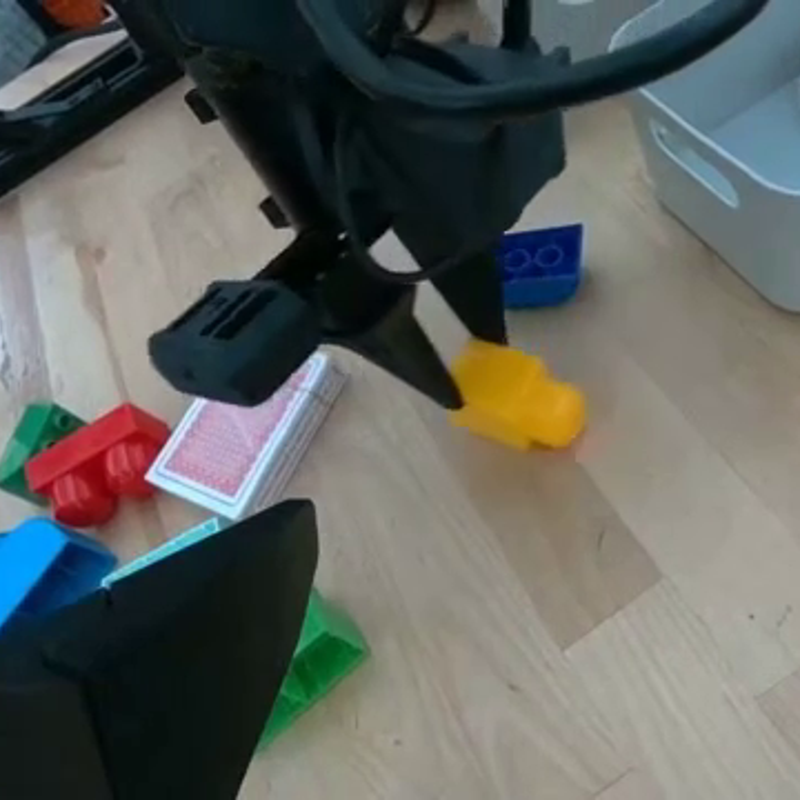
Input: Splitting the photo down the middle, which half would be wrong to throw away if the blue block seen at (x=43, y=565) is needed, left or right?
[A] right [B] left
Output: [B]
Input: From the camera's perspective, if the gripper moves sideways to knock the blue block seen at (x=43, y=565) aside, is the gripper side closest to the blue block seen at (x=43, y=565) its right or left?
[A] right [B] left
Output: [B]
